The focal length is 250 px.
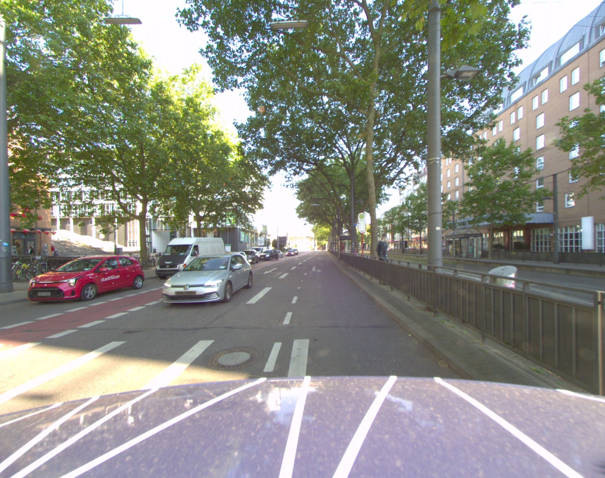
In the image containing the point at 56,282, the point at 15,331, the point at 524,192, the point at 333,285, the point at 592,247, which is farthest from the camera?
the point at 592,247

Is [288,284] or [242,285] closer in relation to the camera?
[242,285]

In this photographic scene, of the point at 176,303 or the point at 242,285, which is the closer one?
the point at 176,303

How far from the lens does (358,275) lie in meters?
12.9

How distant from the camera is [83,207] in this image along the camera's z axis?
67.1 ft

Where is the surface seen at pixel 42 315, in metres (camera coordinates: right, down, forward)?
(-7.34, 2.17, 7.22)

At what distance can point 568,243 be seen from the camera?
2905 centimetres

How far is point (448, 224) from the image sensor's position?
36.1 m

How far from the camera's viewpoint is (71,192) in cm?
2370

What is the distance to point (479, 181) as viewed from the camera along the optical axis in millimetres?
24409

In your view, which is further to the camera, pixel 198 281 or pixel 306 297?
pixel 306 297

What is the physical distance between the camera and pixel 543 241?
32.3 m

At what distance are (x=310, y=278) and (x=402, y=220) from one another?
47203mm

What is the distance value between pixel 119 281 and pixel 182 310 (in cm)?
449

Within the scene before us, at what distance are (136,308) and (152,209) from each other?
21.6 meters

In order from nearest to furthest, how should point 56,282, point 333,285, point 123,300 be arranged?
1. point 56,282
2. point 123,300
3. point 333,285

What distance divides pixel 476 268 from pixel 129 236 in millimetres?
71083

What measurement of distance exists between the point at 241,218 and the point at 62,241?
136 ft

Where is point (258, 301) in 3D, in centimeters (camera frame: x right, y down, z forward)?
(-140, 202, 810)

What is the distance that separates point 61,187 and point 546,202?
53302 millimetres

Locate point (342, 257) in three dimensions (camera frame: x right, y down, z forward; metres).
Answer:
(3.81, 1.79, 24.00)

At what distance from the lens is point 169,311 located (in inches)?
284

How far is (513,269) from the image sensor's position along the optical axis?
1714 centimetres
